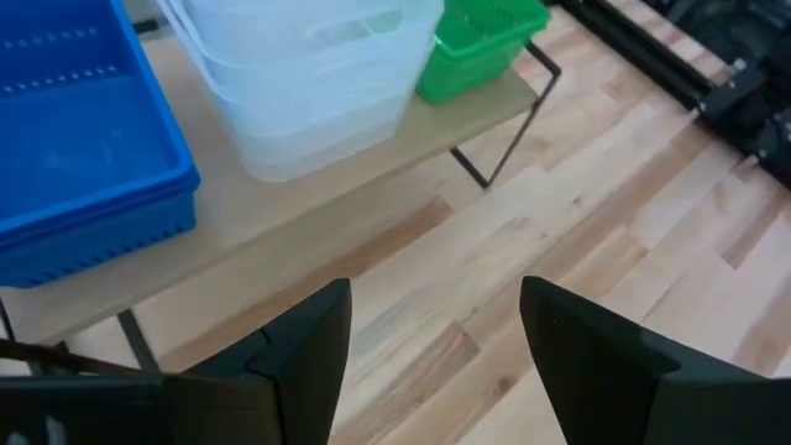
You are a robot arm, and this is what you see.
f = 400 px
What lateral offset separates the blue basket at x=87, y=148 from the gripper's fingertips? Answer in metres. Roughly 0.200 m left for the blue basket at x=87, y=148.
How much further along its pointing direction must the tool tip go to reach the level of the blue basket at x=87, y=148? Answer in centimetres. The blue basket at x=87, y=148: 14.4 cm.
